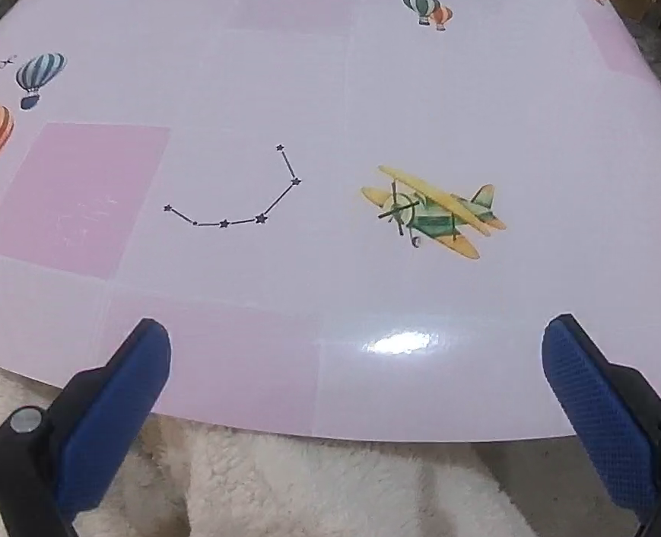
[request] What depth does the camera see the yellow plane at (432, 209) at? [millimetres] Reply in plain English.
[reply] In camera coordinates, the yellow plane at (432, 209) has a depth of 227 millimetres.
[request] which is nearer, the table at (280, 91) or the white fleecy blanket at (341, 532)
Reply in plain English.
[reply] Comparing the table at (280, 91) and the white fleecy blanket at (341, 532), the smaller distance from the camera belongs to the white fleecy blanket.
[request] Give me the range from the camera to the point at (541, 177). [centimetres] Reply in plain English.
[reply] The depth of the point at (541, 177) is 23.9 centimetres.
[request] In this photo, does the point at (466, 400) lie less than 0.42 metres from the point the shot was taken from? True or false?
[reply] true
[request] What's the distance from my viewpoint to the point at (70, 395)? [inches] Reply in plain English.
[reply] Along the camera's viewing axis, the point at (70, 395) is 3.1 inches out.
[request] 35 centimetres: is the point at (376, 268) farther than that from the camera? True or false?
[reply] false
